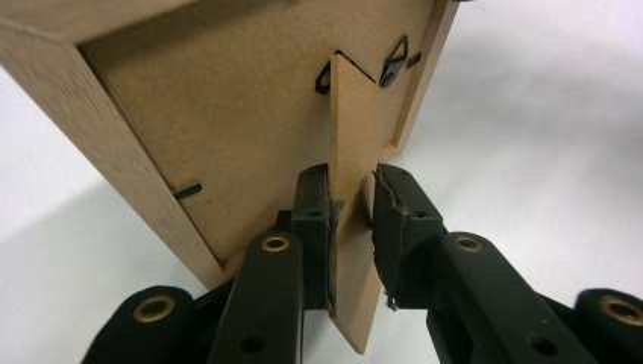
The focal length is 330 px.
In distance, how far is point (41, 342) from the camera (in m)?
0.125

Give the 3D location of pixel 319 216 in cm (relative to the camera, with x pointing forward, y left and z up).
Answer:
(7.3, 0.1, -0.8)

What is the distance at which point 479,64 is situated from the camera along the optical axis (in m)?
0.227

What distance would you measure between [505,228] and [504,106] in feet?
0.284

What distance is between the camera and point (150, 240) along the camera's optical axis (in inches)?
5.84

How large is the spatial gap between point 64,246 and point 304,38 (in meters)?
0.138

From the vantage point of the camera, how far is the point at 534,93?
21.8 cm

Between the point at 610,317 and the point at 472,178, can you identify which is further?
the point at 472,178

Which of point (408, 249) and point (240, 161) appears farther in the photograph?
point (240, 161)

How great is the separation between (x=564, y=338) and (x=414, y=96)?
0.408ft

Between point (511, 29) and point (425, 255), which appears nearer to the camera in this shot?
point (425, 255)

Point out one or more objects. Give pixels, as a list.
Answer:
- fold-out stand (352, 129)

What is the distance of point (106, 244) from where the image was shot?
0.478 ft

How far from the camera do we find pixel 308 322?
0.446ft

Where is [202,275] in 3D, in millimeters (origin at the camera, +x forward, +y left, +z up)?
(110, 40, -31)

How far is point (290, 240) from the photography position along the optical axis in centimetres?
6.8

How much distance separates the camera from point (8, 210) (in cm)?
15.0

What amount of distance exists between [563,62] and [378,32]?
0.696 feet
